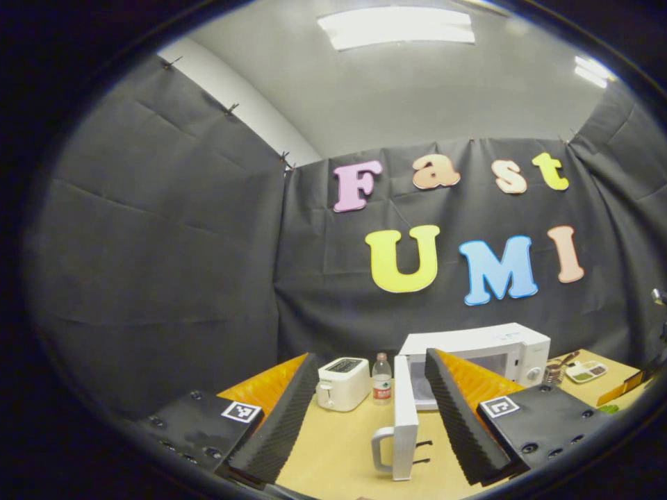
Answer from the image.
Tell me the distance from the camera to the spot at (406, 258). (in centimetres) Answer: 95.3 cm.
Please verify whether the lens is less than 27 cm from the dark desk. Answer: Dark desk not found.
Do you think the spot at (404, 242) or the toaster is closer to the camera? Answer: The toaster.
